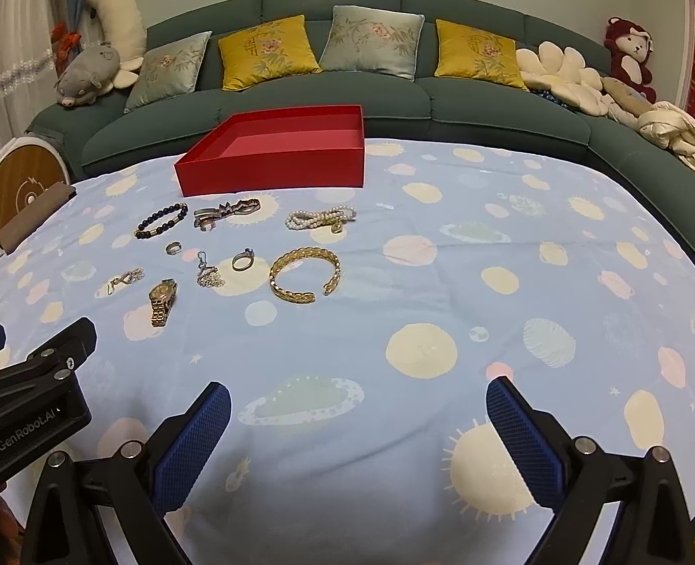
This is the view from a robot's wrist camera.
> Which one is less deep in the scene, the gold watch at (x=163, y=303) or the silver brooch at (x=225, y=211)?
The gold watch is closer to the camera.
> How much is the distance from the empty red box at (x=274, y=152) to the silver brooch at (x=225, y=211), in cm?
They're about 8.5 cm apart.
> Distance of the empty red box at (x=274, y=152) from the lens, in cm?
It's 32.8 cm away.
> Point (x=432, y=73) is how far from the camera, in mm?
Its depth is about 1151 mm.
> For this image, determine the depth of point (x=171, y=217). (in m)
It's roughly 0.337 m from the lens.
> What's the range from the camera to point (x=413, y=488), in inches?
5.4 in.
